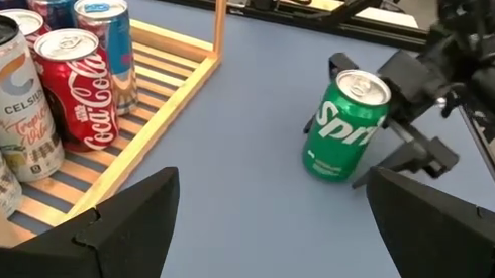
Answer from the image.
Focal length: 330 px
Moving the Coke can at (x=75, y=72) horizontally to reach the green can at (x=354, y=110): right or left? Right.
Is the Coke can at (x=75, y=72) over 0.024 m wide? Yep.
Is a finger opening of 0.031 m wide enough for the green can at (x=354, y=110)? Nope.
